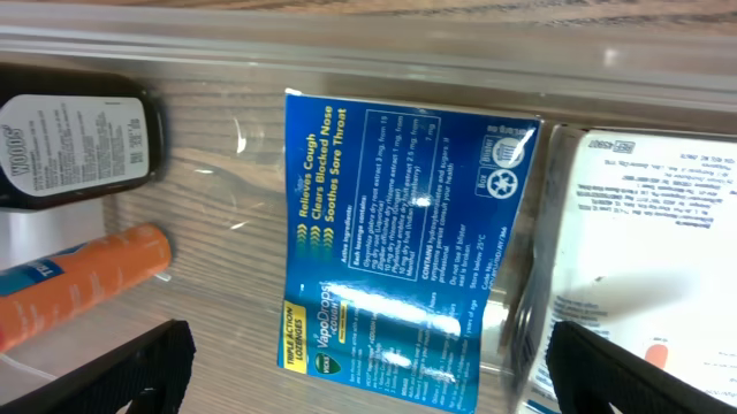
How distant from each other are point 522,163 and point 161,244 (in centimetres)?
17.7

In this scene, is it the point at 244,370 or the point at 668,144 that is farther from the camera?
the point at 244,370

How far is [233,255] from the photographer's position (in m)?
0.19

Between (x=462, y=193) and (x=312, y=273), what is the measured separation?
0.198 ft

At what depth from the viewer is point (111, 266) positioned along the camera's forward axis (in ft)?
0.55

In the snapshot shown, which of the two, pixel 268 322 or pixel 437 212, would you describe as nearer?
pixel 437 212

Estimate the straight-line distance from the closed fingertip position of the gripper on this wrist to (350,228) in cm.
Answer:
4.4

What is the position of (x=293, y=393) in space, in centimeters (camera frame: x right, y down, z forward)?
(-3.9, 10.3, 20.3)

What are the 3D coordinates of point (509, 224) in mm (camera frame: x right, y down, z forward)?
(45, 6, 115)

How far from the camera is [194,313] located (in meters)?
0.21

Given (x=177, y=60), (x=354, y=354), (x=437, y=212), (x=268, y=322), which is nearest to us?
(x=437, y=212)

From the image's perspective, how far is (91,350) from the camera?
23.8 cm

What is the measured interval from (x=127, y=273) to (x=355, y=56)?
14.4 centimetres

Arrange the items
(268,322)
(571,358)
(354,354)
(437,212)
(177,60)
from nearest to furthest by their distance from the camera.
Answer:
(571,358), (437,212), (354,354), (177,60), (268,322)

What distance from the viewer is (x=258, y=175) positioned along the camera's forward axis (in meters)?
0.18

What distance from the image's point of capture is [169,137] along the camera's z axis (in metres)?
0.18

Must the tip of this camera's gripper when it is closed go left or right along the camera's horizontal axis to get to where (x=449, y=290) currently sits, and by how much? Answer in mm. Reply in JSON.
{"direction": "right", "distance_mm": 28}

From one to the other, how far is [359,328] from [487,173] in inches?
2.80

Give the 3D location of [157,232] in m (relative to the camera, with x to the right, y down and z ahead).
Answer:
(-0.109, 0.014, 0.194)

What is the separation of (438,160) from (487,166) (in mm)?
15

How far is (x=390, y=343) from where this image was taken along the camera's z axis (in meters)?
0.14

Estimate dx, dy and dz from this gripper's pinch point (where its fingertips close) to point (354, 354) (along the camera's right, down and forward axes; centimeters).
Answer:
(-0.4, 2.2, 4.6)

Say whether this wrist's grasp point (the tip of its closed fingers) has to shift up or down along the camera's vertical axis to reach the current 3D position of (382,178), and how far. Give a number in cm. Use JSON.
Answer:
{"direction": "up", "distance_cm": 4.4}

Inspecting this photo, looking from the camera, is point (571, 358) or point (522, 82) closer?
point (571, 358)

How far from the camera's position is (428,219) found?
0.397 ft

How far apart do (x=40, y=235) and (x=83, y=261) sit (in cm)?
9.8

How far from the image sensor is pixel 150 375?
78 millimetres
